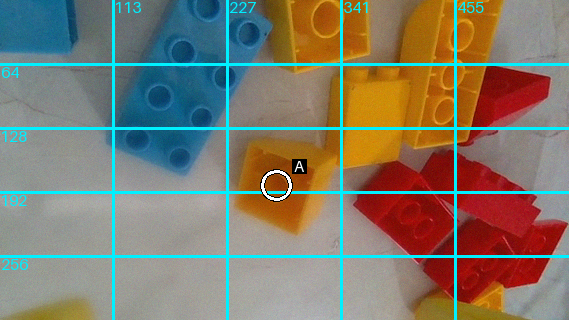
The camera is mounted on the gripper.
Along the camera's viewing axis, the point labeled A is 0.163 m out.
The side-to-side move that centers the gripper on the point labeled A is 0.009 m to the right.
